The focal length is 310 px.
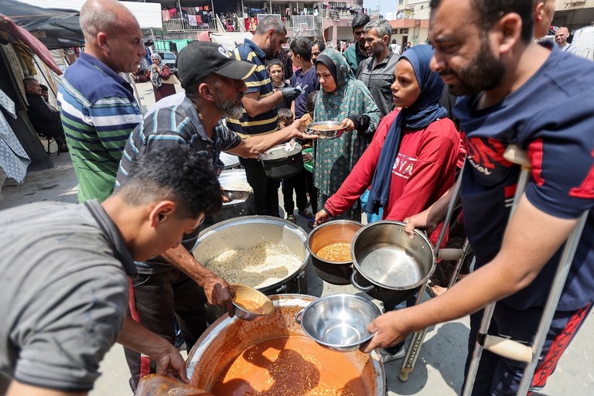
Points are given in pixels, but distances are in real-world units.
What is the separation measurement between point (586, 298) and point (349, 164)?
2448mm

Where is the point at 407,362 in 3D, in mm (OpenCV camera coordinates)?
(826, 1231, 2359)

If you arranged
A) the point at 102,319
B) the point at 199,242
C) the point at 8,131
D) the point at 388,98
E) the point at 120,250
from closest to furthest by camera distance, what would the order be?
the point at 102,319 < the point at 120,250 < the point at 199,242 < the point at 388,98 < the point at 8,131

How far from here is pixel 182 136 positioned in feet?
5.73

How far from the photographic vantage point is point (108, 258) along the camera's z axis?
3.09 feet

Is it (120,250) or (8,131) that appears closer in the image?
(120,250)

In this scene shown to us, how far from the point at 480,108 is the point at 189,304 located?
93.8 inches

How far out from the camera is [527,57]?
1053 millimetres

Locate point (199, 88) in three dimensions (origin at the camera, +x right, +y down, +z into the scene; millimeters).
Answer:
(-587, -662, 1906)

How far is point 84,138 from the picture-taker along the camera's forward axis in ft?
7.14

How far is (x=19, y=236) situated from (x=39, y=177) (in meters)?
7.60

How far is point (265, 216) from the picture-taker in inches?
140

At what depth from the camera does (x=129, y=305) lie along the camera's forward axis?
2078 millimetres

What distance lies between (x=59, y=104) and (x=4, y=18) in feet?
20.6

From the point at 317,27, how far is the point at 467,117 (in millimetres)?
34373

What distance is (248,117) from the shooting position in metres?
3.76

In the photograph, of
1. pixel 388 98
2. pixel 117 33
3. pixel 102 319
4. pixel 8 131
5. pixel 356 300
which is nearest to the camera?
pixel 102 319

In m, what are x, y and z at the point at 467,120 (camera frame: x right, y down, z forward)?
(0.67, -0.31, 1.24)

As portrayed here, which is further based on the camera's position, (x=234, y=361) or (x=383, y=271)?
(x=234, y=361)

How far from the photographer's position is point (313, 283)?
141 inches

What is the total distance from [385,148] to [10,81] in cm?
851

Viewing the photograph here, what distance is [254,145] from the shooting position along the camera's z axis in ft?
9.62

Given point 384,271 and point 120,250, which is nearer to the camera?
point 120,250
